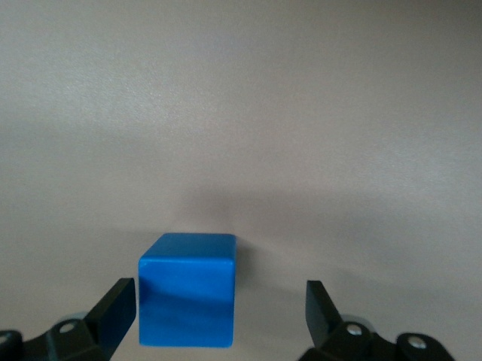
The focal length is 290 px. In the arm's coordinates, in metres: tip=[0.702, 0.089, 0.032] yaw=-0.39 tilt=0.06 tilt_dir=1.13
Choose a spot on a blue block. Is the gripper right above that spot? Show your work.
Blue block: at (188, 268)
Going straight down, the gripper lands at: (223, 287)
Offset right in the picture ~ -0.017 m
Offset up in the picture ~ 0.017 m
Picture right, in the arm's axes = (cos(yaw), sin(yaw)) = (cos(-0.39), sin(-0.39)) = (0.925, -0.380)
Picture up, in the arm's axes = (-sin(yaw), cos(yaw)) = (0.380, 0.925)
Move = offset right * picture right + offset up * picture up = -0.017 * (0.925, -0.380) + 0.017 * (0.380, 0.925) = (-0.009, 0.022) m
Goal = tip + move = (0.702, 0.089) + (-0.009, 0.022) = (0.693, 0.111) m
Length of the move = sqrt((-0.009)**2 + 0.022**2) = 0.024 m
Lined up (within 0.02 m)? 0.024 >= 0.02, so no
